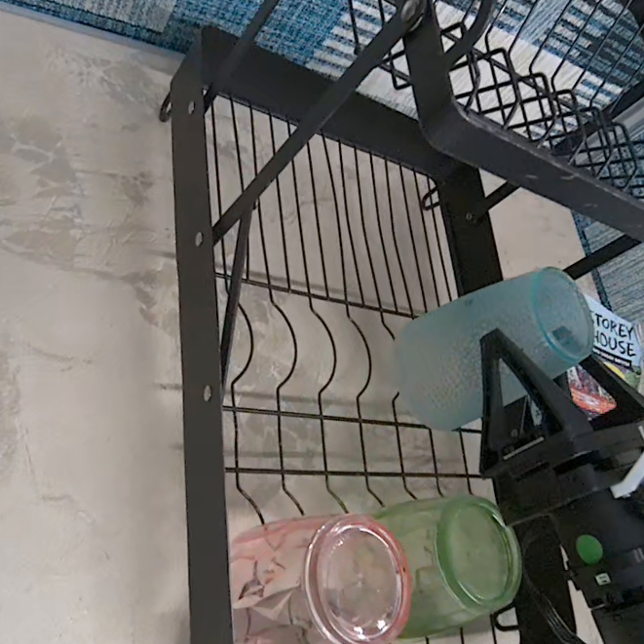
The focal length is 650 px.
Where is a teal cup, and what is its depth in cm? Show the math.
Pixel: (461, 348)
Endpoints: (400, 393), (586, 300)
Apparent size = √((586 − 400)² + (393 − 300)²) = 208 px
True size ≈ 13.6 cm
Depth = focal length × true size / apparent size = 650 × 13.6 / 208 = 42.5 cm
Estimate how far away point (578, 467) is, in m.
0.351
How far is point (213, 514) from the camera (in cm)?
34.9
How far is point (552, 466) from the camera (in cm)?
35.4
